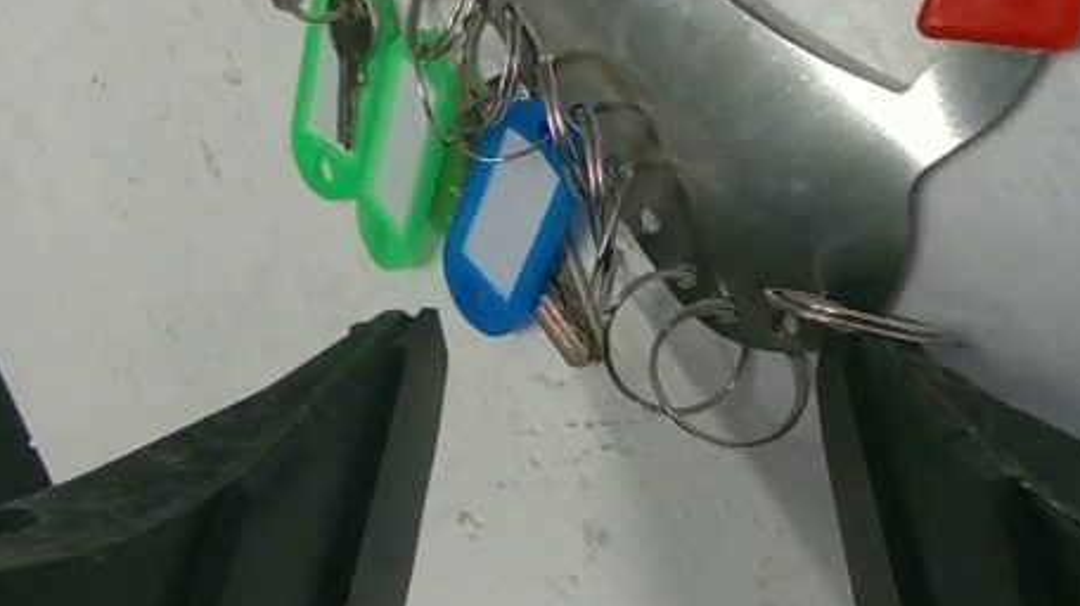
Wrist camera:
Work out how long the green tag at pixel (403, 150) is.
4.1 cm

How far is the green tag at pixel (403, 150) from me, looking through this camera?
19.4 cm

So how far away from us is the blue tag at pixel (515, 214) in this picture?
17.7 cm

